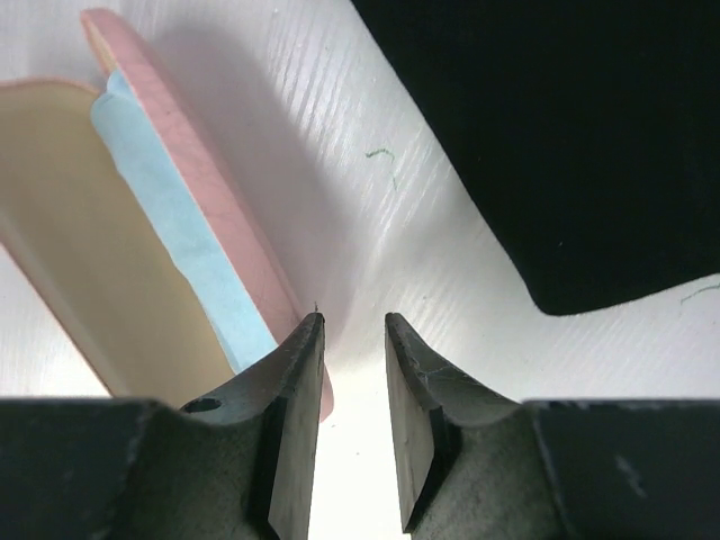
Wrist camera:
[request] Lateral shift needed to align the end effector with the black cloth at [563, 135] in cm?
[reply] right 7
